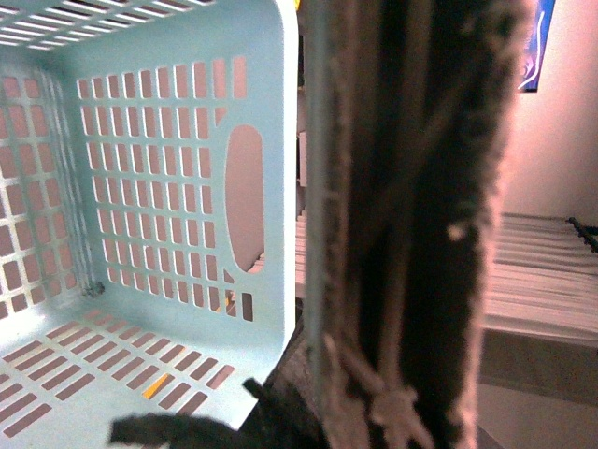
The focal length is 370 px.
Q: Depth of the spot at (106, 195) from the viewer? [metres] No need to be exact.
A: I'd estimate 0.31 m.
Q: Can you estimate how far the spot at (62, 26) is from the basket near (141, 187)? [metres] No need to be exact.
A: Close to 0.12 m.
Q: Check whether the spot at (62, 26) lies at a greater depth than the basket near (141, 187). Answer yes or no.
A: no
